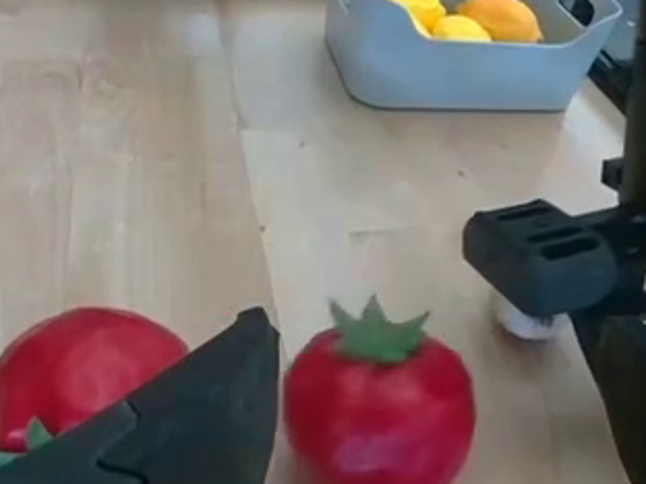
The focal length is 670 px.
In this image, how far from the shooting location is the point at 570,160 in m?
0.453

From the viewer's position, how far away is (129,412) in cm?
7.3

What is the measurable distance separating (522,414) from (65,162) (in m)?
0.273

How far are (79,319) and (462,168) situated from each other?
27.2 centimetres

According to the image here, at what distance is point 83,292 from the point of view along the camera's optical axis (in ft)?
1.027

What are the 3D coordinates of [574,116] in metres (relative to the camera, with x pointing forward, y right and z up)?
(0.498, 0.193, 0.096)

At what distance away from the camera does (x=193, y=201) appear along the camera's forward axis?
36.8 centimetres

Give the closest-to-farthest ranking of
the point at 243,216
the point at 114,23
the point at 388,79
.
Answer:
the point at 243,216 → the point at 388,79 → the point at 114,23

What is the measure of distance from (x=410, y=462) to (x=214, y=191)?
0.693ft

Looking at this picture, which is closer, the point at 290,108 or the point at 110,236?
the point at 110,236

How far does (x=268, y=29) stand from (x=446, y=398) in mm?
390

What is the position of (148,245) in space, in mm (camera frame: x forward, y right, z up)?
(340, -86, -1)

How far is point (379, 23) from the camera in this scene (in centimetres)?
41.8

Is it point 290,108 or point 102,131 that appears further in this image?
point 290,108

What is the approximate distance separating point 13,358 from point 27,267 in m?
0.113

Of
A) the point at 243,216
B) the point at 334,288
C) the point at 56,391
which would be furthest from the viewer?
the point at 243,216

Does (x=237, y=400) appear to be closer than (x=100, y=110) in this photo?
Yes

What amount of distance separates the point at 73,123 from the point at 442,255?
0.230 metres

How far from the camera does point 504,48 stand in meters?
0.438

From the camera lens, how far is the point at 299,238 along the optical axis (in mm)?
358

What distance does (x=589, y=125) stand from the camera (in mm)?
494

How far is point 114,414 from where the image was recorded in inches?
2.85

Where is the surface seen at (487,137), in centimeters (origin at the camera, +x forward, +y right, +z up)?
(45.8, 11.5, 7.3)
